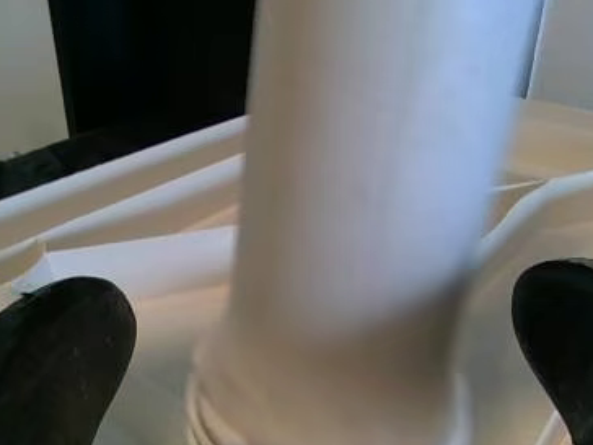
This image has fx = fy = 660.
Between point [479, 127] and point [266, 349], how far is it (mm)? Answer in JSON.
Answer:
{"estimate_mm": 39}
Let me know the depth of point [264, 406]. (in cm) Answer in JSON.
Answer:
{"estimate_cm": 8.9}
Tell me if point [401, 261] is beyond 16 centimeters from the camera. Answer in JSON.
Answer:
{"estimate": false}
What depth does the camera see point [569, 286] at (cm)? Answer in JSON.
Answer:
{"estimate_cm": 8.6}
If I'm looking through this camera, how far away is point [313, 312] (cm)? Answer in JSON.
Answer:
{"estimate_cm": 8.4}
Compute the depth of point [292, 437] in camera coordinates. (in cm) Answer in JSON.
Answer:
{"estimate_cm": 8.8}
